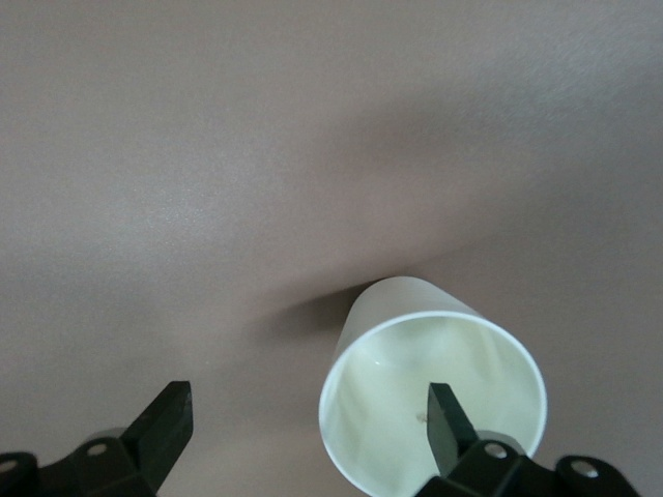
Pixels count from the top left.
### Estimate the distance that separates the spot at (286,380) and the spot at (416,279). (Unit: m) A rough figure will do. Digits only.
0.09

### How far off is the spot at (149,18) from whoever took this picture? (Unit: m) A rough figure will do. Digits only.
0.19

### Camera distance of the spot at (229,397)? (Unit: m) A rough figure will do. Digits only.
0.23

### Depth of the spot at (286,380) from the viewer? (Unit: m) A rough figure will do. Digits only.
0.23

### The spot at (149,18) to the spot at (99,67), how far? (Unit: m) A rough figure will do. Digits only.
0.03

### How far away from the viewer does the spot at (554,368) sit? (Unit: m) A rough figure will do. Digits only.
0.22

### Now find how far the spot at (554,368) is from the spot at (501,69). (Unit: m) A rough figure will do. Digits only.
0.16

